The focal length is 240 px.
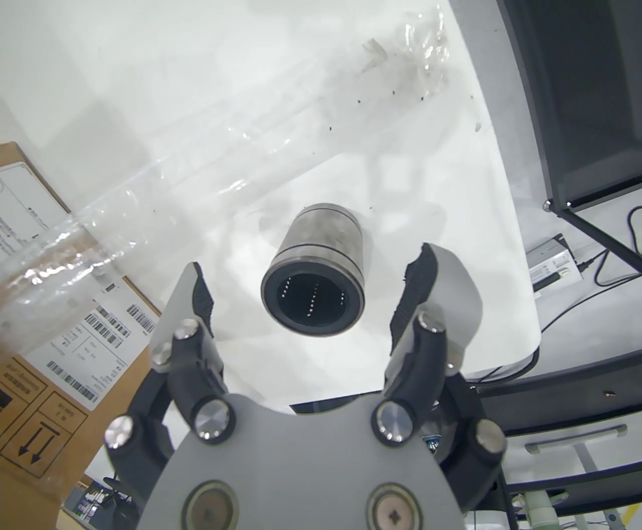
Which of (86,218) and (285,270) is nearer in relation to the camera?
(285,270)

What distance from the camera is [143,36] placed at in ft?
0.41

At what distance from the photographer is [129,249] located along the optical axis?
0.22 m

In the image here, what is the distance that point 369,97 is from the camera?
123 millimetres

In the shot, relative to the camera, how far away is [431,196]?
5.69 inches

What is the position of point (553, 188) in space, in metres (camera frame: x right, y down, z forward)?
(0.652, -0.181, 0.580)

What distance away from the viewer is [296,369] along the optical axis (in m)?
0.27

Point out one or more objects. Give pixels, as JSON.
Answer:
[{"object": "black-rimmed bore", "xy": [313, 273]}]

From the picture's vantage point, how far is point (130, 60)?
13.4 centimetres

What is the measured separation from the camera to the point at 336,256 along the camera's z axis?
10.7 centimetres

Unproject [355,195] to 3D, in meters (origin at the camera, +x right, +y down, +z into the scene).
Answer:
(0.028, -0.039, 0.154)

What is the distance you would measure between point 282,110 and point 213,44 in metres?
0.05

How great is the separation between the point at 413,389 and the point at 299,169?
133mm

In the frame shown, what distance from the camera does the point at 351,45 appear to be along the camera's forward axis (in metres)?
0.11

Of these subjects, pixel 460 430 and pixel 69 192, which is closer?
pixel 460 430

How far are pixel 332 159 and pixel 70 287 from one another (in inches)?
9.29

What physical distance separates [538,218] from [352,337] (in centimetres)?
81.1

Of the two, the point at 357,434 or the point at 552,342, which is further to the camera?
the point at 552,342
